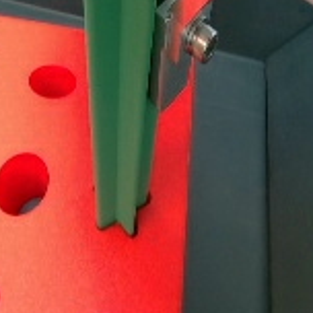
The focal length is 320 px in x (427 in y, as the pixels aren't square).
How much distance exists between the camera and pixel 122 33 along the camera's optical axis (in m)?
0.118

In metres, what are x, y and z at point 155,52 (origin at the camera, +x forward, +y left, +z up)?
(0.120, 0.000, 0.030)

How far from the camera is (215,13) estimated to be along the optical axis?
325 millimetres

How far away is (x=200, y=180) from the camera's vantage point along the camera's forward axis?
0.281 m

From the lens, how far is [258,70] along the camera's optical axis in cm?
34.1

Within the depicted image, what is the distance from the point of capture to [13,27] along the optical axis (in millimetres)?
263

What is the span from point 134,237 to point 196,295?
0.070m

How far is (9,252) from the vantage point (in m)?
0.187

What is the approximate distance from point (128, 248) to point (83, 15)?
0.226m

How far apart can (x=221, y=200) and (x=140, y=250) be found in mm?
101

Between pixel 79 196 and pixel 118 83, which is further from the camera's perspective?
pixel 79 196

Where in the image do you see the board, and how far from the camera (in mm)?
(56, 277), 185 mm

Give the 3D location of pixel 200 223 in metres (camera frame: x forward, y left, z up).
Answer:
(0.265, -0.035, -0.040)

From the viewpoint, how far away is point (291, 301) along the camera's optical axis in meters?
0.231

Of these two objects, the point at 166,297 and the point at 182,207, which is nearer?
the point at 166,297

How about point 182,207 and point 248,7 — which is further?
point 248,7

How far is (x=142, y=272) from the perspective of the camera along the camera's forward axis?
0.193 meters

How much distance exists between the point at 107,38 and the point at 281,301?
0.629ft
